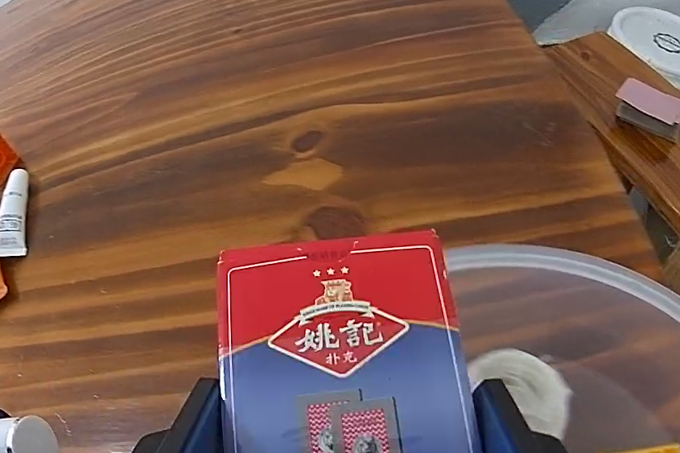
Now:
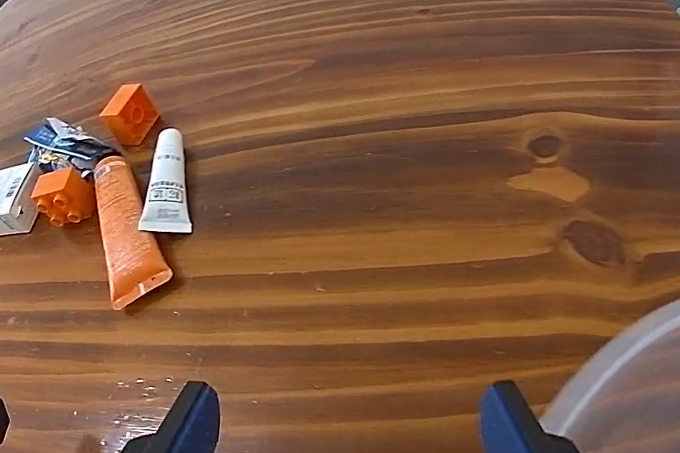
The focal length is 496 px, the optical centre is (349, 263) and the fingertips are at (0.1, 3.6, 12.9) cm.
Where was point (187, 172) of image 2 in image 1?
[29, 204]
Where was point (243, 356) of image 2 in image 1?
[49, 351]
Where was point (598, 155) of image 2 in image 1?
[362, 141]
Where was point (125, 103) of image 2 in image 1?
out of view
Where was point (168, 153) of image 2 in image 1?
[13, 190]
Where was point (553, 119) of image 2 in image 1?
[325, 114]
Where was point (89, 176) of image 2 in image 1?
out of view
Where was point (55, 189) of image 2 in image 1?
out of view
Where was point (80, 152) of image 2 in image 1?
out of view
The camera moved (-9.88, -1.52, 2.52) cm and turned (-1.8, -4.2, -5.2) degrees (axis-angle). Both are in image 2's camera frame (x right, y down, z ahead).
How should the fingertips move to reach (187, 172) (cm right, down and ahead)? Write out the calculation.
Same point in image 1: (29, 204)
Lens distortion: too large to triangulate
Depth ≈ 28.5 cm
Right of the camera ≈ -9.8 cm
Down from the camera ≈ -5.5 cm
Offset = (right, down, depth) - fingertips = (-9.8, -5.5, 28.5) - (0.1, 3.6, 12.9) = (-9.9, -9.1, 15.6) cm
Between the fingers? no
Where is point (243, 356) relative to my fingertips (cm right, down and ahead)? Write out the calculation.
Same point in image 1: (49, 351)
Lens distortion: too large to triangulate
Depth ≈ 21.4 cm
Right of the camera ≈ -4.7 cm
Down from the camera ≈ 4.1 cm
Offset = (right, down, depth) - fingertips = (-4.7, 4.1, 21.4) - (0.1, 3.6, 12.9) = (-4.8, 0.5, 8.5) cm
Between the fingers? no
